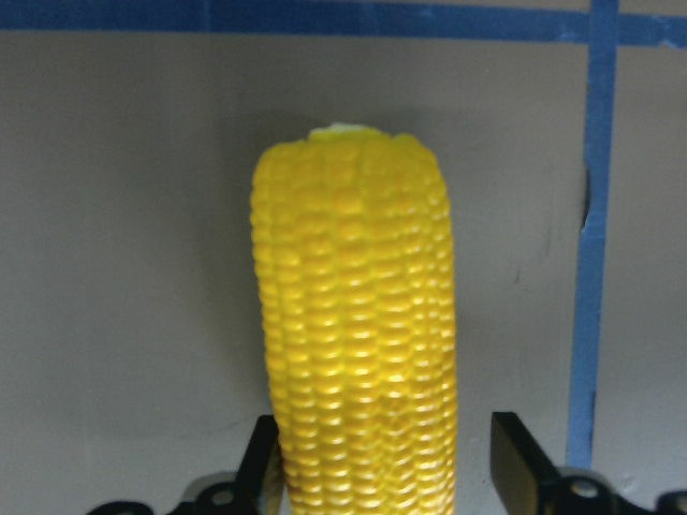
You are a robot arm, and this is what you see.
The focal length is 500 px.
Please identify which of the point at (637, 89) and the point at (83, 37) is nearest the camera. Reply in plain English.
Answer: Between the point at (637, 89) and the point at (83, 37), the one that comes first in depth is the point at (83, 37).
In this image, is the point at (132, 337) over 9.3 cm away from the camera?
Answer: yes
Depth estimate for the point at (664, 118), please. Measure in centimeters. Reply in plain English.
Answer: In camera coordinates, the point at (664, 118) has a depth of 16.3 cm.
Identify the one closer to the camera: the point at (99, 144) or the point at (640, 215). Reply in plain English.
Answer: Measured from the camera, the closer of the point at (99, 144) and the point at (640, 215) is the point at (99, 144).
Is the point at (113, 348) more distant from the camera than 22 cm?
Answer: no
